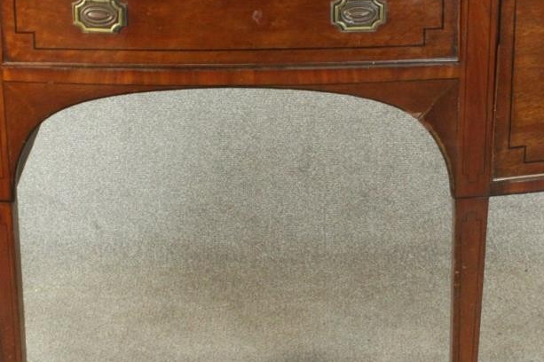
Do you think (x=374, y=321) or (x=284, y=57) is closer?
(x=284, y=57)

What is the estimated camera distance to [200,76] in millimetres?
2158

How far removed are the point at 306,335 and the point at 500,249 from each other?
0.52 metres

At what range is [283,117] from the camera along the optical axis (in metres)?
3.19

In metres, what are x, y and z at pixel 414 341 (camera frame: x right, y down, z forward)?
(0.27, 0.31, 2.98)

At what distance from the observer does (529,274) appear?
323cm

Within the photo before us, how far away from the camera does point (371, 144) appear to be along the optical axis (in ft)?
10.5

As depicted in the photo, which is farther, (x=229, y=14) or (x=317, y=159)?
(x=317, y=159)

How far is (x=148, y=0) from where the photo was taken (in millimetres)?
2119

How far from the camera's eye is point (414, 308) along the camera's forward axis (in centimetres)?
310

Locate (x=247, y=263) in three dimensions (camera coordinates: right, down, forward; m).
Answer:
(-0.05, 0.17, 3.28)

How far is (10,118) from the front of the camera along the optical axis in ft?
7.22

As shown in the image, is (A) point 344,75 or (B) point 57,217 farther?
(B) point 57,217

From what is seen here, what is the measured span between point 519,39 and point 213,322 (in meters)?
1.11

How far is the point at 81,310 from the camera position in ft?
10.2

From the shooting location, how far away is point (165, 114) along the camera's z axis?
3.20m

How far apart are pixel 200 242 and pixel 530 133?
1211 millimetres

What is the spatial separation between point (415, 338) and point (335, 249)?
0.37 m

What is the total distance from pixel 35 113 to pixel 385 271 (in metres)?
1.22

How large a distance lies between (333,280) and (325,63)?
1.11 metres

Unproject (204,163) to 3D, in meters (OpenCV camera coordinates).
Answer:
(-0.14, -0.04, 3.23)
